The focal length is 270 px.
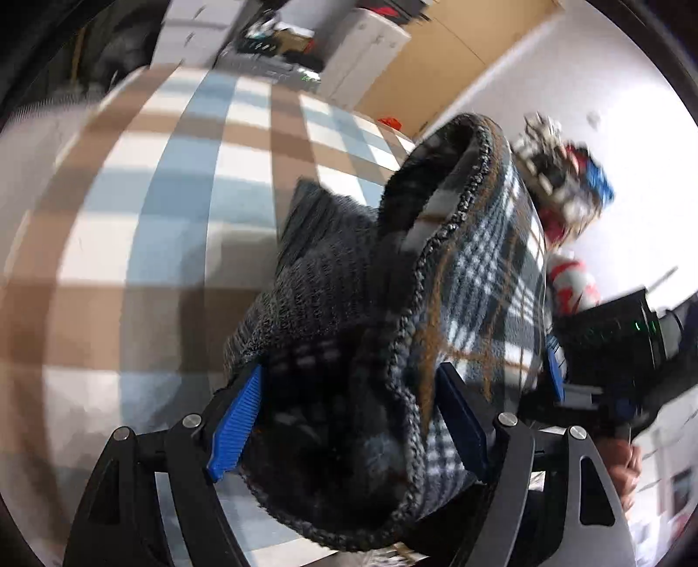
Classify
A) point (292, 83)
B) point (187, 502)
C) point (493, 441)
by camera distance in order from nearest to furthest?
1. point (187, 502)
2. point (493, 441)
3. point (292, 83)

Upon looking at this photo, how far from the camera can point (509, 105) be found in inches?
46.68

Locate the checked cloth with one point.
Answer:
(174, 209)

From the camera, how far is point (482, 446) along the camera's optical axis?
61 mm

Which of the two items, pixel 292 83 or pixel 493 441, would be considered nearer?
pixel 493 441

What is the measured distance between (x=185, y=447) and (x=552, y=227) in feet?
4.766

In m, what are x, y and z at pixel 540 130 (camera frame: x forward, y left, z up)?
(0.901, -0.979, 0.855)

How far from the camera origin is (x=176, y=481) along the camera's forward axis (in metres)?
0.045

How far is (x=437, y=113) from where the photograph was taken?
1.627 m

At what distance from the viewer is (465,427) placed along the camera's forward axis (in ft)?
0.239

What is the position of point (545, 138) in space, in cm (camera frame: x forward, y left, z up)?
(89.2, -98.8, 80.5)

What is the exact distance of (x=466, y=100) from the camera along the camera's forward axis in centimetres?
143.5

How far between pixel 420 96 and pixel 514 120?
69.2 centimetres

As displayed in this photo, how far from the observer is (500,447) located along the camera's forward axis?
0.060m

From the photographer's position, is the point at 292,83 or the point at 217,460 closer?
the point at 217,460

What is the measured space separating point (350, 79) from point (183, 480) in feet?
4.593

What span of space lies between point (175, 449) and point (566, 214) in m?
1.433

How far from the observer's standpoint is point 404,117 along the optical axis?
1.652 metres
